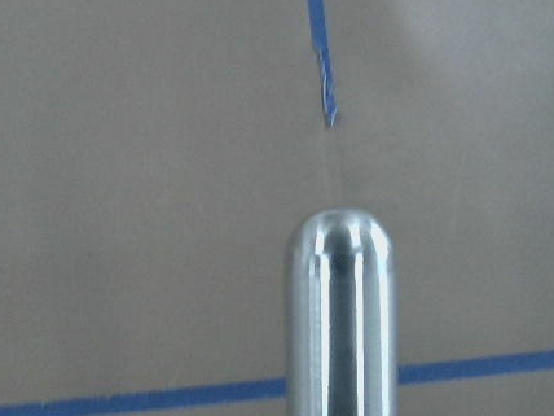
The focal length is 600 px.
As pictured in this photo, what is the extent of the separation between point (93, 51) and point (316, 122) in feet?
0.459

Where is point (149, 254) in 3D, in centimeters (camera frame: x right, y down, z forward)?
(-7.0, 2.6, 33.2)

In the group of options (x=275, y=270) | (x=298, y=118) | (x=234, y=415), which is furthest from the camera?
(x=298, y=118)

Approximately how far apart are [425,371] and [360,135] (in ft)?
0.447

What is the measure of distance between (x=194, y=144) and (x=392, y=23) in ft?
0.466

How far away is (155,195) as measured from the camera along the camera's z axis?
0.341 metres

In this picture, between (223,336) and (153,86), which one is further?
(153,86)

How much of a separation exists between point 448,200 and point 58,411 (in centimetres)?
23.6

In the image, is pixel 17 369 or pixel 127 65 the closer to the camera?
pixel 17 369

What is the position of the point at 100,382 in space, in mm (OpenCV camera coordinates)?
(-91, 90, 313)

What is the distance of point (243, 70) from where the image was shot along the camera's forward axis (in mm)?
361

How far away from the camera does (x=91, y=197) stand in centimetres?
34.1

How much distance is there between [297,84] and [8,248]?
0.611ft

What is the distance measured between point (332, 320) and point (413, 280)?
7.20 inches

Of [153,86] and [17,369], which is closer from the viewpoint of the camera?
[17,369]

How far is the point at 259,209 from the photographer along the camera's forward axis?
338 millimetres

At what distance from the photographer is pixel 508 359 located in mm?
314

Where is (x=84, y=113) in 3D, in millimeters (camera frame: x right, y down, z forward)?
(-111, -55, 355)

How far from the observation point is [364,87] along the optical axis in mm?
357

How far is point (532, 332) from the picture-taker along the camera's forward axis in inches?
12.52

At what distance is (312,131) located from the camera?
1.149 feet

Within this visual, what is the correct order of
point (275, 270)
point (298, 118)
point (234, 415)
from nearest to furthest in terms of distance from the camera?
point (234, 415), point (275, 270), point (298, 118)

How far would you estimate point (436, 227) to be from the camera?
33.4 cm
